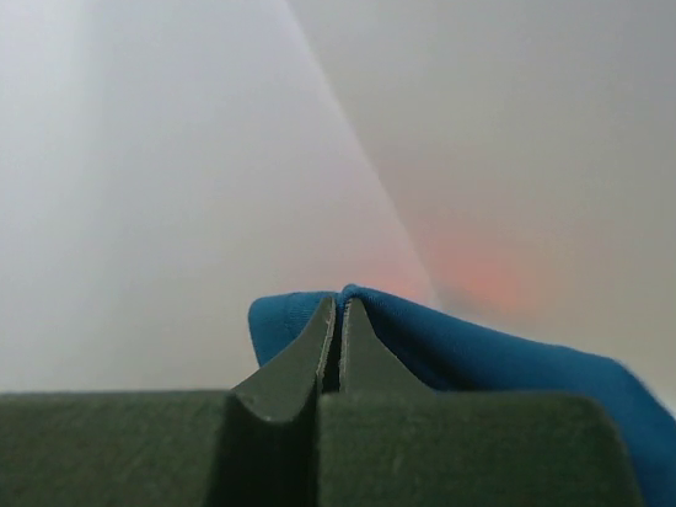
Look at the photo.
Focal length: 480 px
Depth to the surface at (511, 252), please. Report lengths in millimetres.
731mm

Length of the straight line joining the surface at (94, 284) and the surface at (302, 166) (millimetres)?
380mm

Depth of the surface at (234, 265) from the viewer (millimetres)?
831mm

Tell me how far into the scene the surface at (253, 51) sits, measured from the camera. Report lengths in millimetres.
763mm

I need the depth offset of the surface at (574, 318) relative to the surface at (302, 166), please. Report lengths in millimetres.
-146mm

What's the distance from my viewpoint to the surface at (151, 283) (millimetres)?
773mm

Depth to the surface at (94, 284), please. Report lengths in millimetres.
733mm

